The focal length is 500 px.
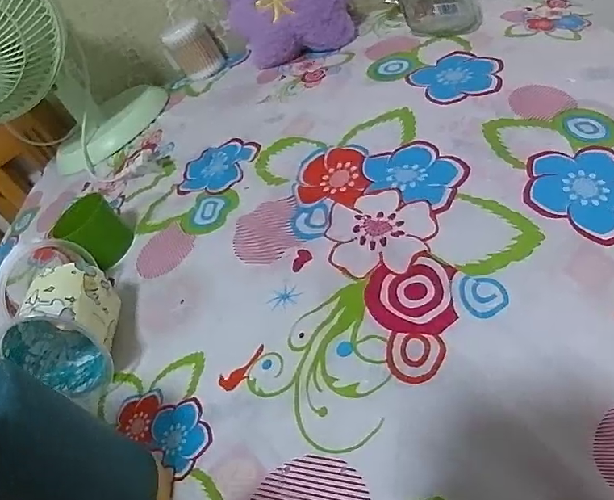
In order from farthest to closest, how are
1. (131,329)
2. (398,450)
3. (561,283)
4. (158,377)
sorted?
1. (131,329)
2. (158,377)
3. (561,283)
4. (398,450)

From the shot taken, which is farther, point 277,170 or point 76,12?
point 76,12

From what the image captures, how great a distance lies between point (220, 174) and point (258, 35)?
207 mm

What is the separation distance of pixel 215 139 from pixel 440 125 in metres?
0.21

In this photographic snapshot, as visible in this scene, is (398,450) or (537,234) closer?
(398,450)

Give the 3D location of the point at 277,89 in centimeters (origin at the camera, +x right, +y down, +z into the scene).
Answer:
(-2.3, -16.5, 49.1)

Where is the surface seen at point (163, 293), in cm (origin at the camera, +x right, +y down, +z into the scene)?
(-9.6, 2.8, 32.3)

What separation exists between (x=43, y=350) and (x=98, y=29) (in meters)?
0.51

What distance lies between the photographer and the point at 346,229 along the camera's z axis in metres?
0.30

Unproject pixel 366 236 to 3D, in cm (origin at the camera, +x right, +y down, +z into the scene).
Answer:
(3.5, -0.9, 29.0)

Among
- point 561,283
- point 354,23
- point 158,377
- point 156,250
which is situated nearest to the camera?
point 561,283

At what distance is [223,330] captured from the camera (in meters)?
0.28

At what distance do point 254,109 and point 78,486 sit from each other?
39.1cm

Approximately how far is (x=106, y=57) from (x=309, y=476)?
2.119ft

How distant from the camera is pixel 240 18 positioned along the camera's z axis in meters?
0.51

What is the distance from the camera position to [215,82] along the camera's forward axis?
1.919ft

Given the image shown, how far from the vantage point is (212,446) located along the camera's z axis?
0.22 m

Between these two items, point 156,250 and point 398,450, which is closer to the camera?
point 398,450

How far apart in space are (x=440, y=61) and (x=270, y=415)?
13.71 inches

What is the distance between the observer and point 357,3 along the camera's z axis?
1.857ft

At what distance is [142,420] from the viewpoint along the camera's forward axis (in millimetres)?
251

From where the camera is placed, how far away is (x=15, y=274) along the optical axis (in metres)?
0.30

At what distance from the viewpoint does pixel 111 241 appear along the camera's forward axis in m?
0.37
